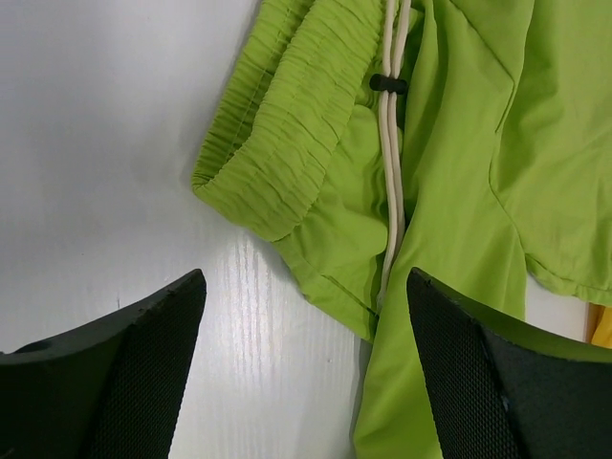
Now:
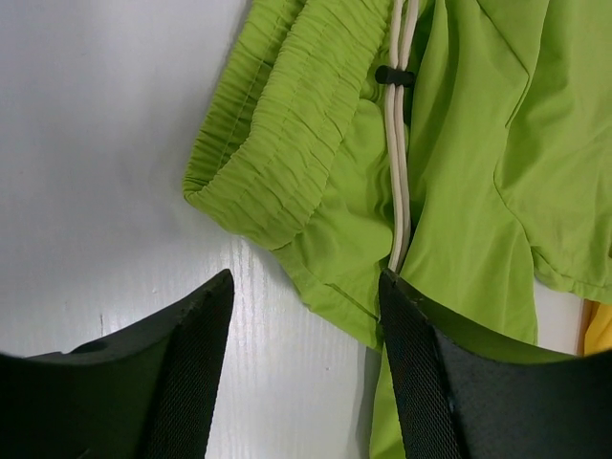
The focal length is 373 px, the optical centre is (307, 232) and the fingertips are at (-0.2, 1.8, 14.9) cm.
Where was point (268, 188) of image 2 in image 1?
[268, 182]
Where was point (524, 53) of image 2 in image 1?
[508, 61]
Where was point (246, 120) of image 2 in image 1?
[249, 124]
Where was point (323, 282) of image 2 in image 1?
[321, 274]
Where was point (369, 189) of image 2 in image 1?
[365, 188]
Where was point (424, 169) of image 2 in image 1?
[415, 169]
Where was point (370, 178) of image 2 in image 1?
[366, 178]
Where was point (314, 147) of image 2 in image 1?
[311, 147]
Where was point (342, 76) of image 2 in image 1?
[338, 83]
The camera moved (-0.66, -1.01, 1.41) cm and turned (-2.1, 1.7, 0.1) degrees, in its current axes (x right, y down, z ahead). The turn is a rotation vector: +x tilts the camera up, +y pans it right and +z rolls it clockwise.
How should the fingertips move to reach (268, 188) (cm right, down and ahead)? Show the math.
Match in image 1: (268, 182)
Lens distortion: small
Without the rotation = (268, 182) rotated by (2.1, -1.7, -0.1) degrees = (256, 168)
Shift in y = 168 - 188 = -20 px
Pixels from centre = 168 - 232 = -64 px
Depth = (focal length * move down - pixels from centre * move ahead) / shift = (373 * (-1.01) - (-64) * 1.41) / (-20) = (-376.73 - (-90.24)) / (-20) = -286.49 / (-20) = 14.3 cm
Right of the camera = (x - centre x) * depth / focal length = (268 - 307) * 14.3 / 373 = -1.5 cm
Down from the camera = (y - centre y) * depth / focal length = (188 - 232) * 14.3 / 373 = -1.7 cm
Offset = (right, down, depth) - fingertips = (-1.5, -1.7, 14.3) - (-0.2, 1.8, 14.9) = (-1.3, -3.5, -0.6) cm
If I closed now, would that point be between the fingertips? no
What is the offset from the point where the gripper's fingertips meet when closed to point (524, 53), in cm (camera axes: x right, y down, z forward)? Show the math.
Match in image 1: (508, 61)
Lens distortion: small
Without the rotation = (508, 61) rotated by (2.1, -1.7, -0.1) degrees = (497, 47)
Shift in x = 497 - 524 = -27 px
Pixels from centre = 497 - 307 = 190 px
Depth = (focal length * move right - pixels from centre * move ahead) / shift = (373 * (-0.66) - 190 * 1.41) / (-27) = (-246.18 - 267.9) / (-27) = -514.08 / (-27) = 19.0 cm
Right of the camera: about 11.3 cm
Down from the camera: about -9.3 cm
Offset = (right, down, depth) - fingertips = (11.3, -9.3, 19.0) - (-0.2, 1.8, 14.9) = (11.5, -11.1, 4.1) cm
If I closed now, would that point be between the fingertips? no
